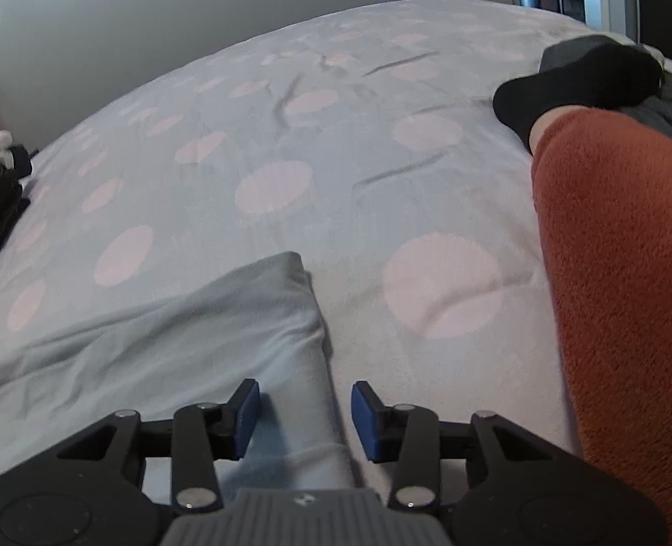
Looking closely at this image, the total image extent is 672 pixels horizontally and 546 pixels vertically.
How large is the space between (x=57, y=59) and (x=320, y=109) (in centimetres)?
189.1

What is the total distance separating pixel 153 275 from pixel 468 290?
23.1cm

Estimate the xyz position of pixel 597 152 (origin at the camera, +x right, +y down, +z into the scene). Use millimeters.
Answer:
(128, -61, 142)

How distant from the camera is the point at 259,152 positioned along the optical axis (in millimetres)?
369

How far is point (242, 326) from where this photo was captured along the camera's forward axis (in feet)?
0.639

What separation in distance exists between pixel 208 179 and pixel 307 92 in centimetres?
20.6

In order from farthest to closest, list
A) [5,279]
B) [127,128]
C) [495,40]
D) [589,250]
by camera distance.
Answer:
[127,128]
[495,40]
[5,279]
[589,250]

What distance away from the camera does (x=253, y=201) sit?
1.009 ft

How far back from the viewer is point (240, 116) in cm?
46.5

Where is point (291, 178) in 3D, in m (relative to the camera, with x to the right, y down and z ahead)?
(-0.038, -0.083, 0.319)

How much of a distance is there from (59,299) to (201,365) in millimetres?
227

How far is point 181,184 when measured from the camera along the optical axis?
14.54 inches

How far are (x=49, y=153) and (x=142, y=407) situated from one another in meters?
1.061

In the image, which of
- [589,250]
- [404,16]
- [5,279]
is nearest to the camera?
[589,250]

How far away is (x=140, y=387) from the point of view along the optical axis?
0.182 meters

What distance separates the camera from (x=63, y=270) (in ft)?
1.074

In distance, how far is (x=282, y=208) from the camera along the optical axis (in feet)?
0.952

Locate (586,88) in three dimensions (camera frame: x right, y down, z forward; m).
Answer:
(0.235, -0.176, 0.258)

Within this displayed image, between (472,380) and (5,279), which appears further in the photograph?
(5,279)

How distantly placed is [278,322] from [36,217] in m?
0.560

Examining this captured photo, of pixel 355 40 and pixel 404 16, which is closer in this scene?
pixel 355 40

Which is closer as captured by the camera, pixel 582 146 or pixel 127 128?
pixel 582 146

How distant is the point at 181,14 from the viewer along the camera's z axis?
138.8cm
